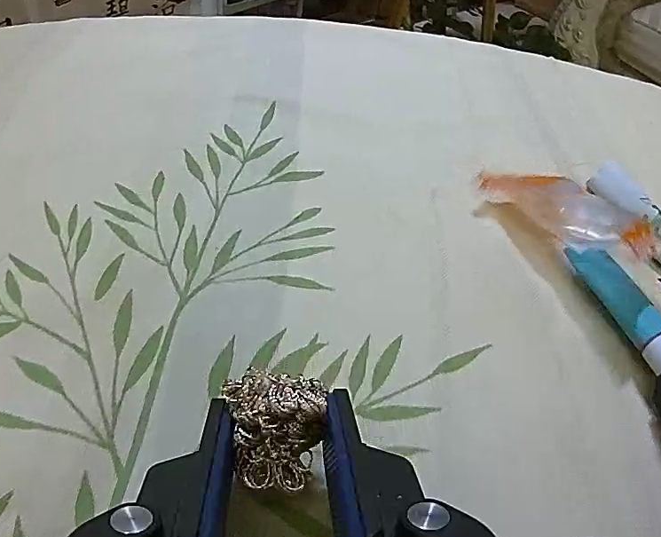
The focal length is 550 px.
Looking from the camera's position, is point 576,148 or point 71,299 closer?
point 71,299

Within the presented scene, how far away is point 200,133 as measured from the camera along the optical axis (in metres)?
0.225

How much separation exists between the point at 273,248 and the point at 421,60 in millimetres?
181

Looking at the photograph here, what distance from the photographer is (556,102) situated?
0.292 m

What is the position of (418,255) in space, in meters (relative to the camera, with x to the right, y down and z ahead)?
(0.031, -0.005, 0.190)

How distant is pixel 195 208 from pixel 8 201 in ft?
0.249

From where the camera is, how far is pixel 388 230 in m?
0.197

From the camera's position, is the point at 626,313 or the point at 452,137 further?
the point at 452,137

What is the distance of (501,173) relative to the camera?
23.2 cm

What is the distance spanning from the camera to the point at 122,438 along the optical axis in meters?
0.129

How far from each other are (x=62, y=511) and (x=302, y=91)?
213mm

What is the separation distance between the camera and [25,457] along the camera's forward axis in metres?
0.119

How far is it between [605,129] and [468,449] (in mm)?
227

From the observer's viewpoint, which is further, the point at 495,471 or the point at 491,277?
the point at 491,277

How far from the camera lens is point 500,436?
0.145 meters

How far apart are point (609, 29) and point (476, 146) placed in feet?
4.673

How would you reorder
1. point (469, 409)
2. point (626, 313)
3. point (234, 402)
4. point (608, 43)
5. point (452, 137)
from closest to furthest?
point (234, 402) < point (469, 409) < point (626, 313) < point (452, 137) < point (608, 43)

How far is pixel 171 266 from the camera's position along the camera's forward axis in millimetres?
172

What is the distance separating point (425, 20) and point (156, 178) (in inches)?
47.12

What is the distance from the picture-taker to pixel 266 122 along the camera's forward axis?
0.236 meters

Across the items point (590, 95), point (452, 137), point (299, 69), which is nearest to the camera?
point (452, 137)

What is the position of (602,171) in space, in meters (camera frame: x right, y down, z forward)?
(0.118, -0.042, 0.212)

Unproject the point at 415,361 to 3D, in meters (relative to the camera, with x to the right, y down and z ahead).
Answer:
(0.025, 0.027, 0.159)
